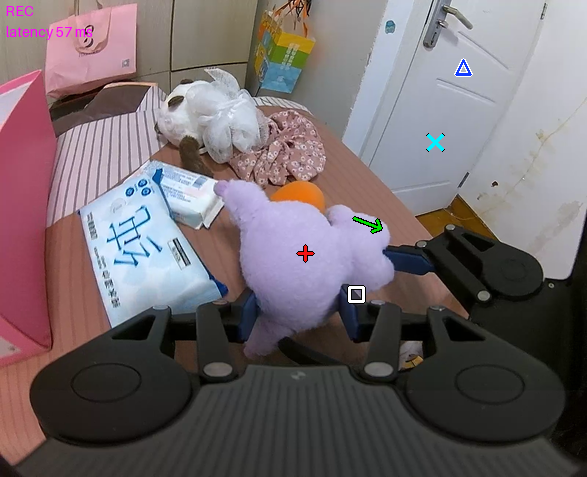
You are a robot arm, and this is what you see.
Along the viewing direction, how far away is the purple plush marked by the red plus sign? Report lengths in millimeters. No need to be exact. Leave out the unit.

136

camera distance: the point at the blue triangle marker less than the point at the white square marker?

no

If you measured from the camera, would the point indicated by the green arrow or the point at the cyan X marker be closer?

point indicated by the green arrow

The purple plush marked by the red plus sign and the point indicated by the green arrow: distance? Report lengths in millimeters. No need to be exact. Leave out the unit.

72

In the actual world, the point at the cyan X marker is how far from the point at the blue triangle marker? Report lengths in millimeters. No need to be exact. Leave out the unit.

330

